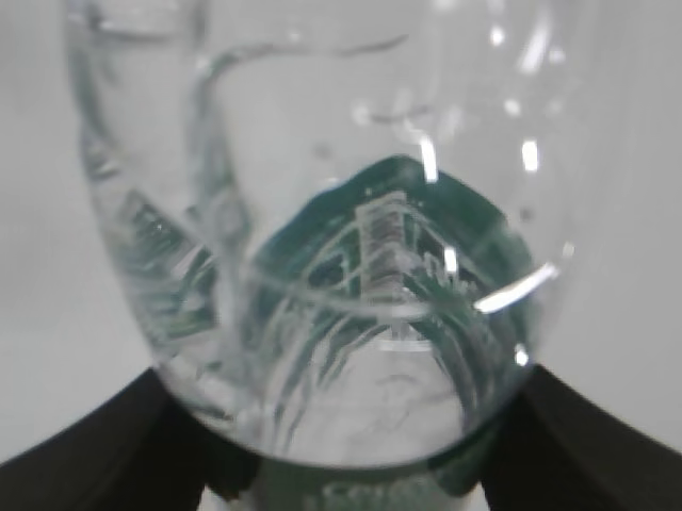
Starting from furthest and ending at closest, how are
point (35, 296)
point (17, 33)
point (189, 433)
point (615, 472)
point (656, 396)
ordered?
point (656, 396), point (35, 296), point (17, 33), point (189, 433), point (615, 472)

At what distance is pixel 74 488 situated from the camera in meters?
0.061

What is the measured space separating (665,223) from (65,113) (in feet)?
1.072

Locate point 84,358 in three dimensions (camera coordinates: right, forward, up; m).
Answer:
(-0.139, 0.284, -0.066)

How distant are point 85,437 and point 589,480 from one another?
0.067 m

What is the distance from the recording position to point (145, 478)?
0.075 m

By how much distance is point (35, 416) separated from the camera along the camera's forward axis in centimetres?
26.4

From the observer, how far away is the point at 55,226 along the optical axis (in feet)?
0.808

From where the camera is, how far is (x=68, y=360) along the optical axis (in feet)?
0.900

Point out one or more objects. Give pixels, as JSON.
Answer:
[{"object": "bottle", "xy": [321, 265]}]

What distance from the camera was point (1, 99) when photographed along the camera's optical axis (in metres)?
0.208

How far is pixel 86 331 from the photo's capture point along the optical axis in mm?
281

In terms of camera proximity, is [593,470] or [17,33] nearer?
[593,470]

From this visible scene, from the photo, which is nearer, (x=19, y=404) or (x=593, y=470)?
(x=593, y=470)

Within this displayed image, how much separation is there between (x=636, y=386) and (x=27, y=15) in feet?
1.173

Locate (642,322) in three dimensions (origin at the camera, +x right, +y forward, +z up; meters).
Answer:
(0.175, 0.309, -0.050)

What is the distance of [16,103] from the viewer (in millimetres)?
214

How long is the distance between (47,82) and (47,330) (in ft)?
0.386
